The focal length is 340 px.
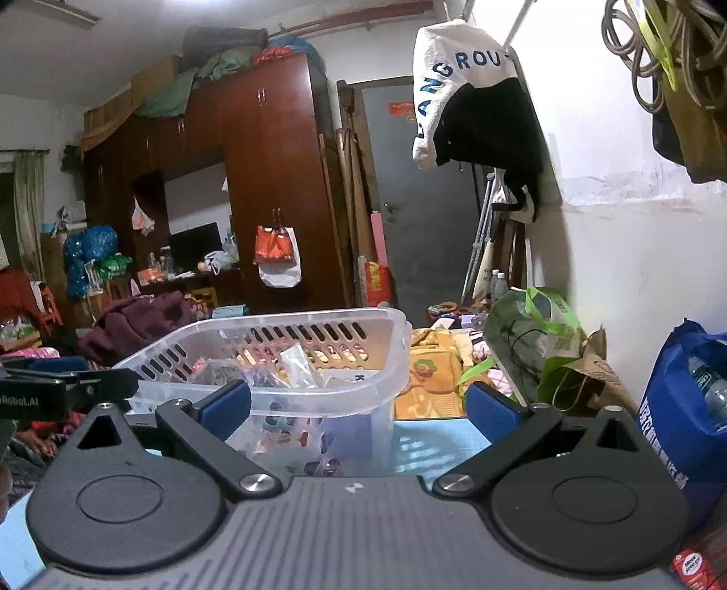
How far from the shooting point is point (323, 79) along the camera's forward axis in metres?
2.414

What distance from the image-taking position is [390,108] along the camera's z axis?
2363mm

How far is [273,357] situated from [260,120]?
2.407m

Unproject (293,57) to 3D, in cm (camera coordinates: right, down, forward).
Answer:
(-51.1, -186.8, 204.5)

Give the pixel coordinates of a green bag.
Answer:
(535,336)

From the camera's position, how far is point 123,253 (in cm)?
271.7

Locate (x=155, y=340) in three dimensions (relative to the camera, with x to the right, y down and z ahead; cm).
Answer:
(-63.2, 11.6, 90.5)

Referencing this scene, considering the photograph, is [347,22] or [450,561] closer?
[450,561]

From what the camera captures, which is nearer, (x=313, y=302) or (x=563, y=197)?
(x=563, y=197)

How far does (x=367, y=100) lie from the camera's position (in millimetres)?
2377

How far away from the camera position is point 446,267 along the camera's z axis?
8.599 ft

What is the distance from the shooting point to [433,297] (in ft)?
8.817

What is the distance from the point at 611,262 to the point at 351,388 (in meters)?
0.833

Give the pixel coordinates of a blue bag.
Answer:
(685, 408)

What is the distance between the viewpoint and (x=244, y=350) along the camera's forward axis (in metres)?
0.413

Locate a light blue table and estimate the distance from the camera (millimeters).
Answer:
(432, 443), 326 millimeters

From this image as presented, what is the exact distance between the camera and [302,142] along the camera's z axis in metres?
2.224

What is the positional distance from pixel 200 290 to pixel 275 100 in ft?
5.508

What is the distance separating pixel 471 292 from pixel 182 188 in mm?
2869
